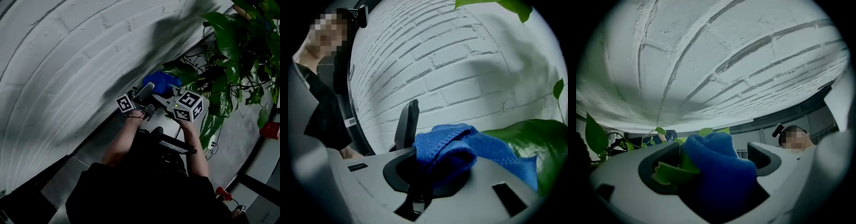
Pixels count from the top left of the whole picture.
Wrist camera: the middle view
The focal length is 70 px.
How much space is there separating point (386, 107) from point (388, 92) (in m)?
0.091

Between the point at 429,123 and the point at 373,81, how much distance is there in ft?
1.523

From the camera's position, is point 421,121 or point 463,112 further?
point 421,121

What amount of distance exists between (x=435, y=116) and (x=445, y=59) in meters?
0.212

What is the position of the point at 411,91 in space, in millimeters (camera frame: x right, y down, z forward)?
(-69, -85, 265)

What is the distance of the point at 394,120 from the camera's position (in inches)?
13.99

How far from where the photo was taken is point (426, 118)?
0.899 feet

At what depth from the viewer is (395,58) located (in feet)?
0.819

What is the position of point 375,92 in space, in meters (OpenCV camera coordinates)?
(-0.351, -0.130, 0.365)

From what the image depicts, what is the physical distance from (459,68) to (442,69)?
2.18 inches

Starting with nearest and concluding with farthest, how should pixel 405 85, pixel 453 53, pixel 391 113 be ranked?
pixel 453 53
pixel 405 85
pixel 391 113

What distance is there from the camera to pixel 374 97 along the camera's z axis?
1.261ft

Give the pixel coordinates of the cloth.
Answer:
[463,149]

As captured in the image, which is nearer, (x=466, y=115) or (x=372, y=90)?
(x=466, y=115)

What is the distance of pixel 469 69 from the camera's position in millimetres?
170

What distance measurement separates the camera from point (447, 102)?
225mm

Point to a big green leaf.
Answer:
[535, 140]

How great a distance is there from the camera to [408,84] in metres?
0.262

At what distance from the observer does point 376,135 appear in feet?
1.743
